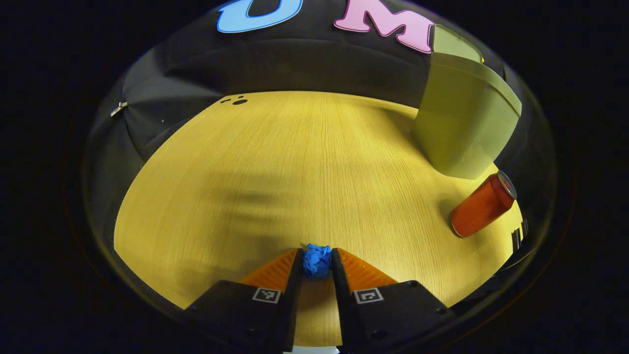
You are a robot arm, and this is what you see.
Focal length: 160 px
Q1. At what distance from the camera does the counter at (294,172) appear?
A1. approximately 22.1 centimetres

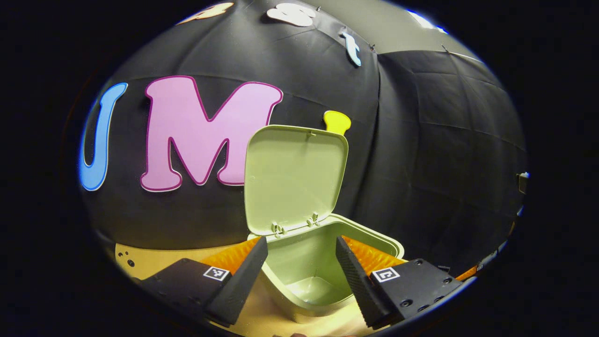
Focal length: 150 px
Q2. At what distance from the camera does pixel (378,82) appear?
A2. approximately 64.8 centimetres

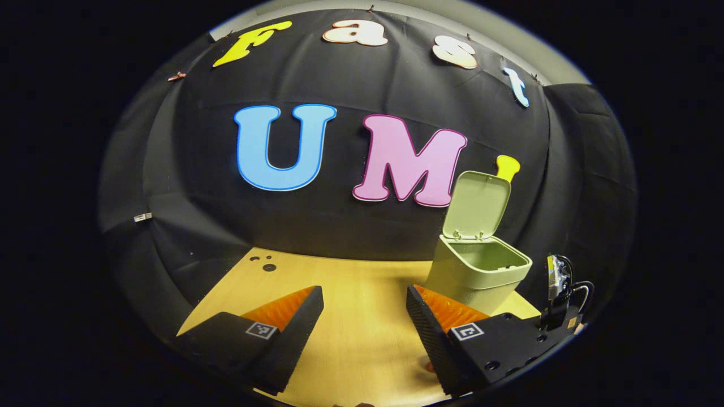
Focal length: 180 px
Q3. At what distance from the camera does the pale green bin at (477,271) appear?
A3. approximately 25.2 centimetres

